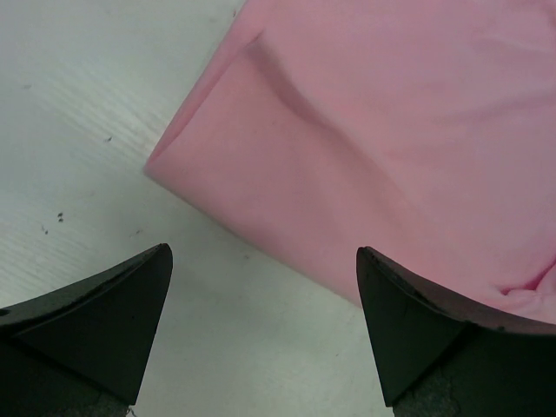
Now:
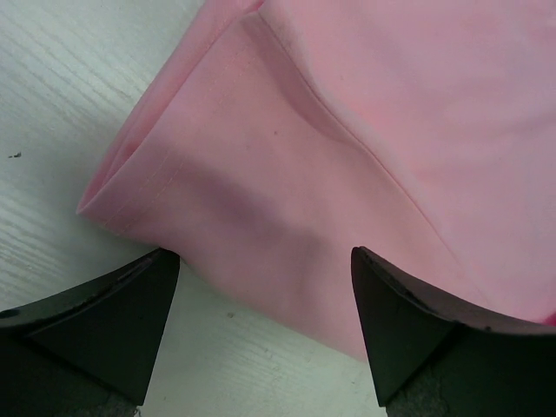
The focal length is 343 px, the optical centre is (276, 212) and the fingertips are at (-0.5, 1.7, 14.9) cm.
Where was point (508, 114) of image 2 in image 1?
[465, 106]
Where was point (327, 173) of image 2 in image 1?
[315, 154]
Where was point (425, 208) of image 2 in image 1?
[400, 185]
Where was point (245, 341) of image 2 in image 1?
[258, 278]
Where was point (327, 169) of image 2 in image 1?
[316, 151]
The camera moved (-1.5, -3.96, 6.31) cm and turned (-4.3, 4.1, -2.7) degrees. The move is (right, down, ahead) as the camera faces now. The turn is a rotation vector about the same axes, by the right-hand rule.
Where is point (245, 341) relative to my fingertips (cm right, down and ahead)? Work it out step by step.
In image 1: (258, 278)
Lens distortion: small
Corrected for the turn = (258, 278) rotated by (4.3, -4.1, 2.7) degrees = (231, 250)
Shift in y = 250 - 341 = -91 px
Pixels from centre = 250 - 212 = 38 px
Depth = (focal length * move down - pixels from centre * move ahead) / shift = (343 * (-3.96) - 38 * 6.31) / (-91) = (-1358.28 - 239.78) / (-91) = -1598.06 / (-91) = 17.6 cm
Right of the camera = (x - centre x) * depth / focal length = (245 - 276) * 17.6 / 343 = -1.6 cm
Down from the camera = (y - centre y) * depth / focal length = (341 - 212) * 17.6 / 343 = 6.6 cm
From the fingertips = (right, down, depth) - fingertips = (-1.6, 6.6, 17.6) - (-0.5, 1.7, 14.9) = (-1.1, 4.9, 2.7) cm
Between the fingers? no
